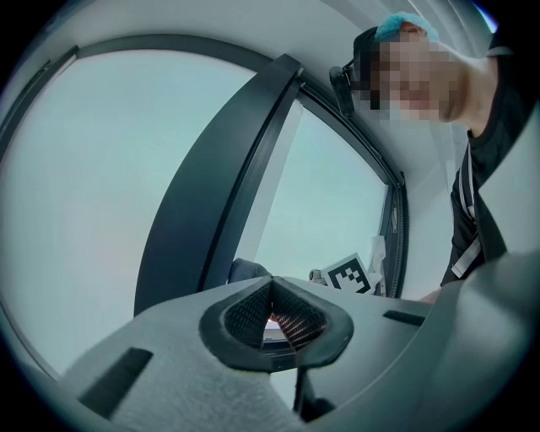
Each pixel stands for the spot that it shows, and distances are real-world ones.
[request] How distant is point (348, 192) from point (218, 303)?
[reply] roughly 0.599 m
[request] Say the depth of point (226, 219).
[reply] roughly 0.175 m
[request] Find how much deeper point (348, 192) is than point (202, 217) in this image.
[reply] roughly 0.349 m
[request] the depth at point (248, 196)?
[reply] roughly 0.197 m
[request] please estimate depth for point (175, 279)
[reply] roughly 0.131 m
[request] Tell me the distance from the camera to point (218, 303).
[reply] roughly 0.063 m
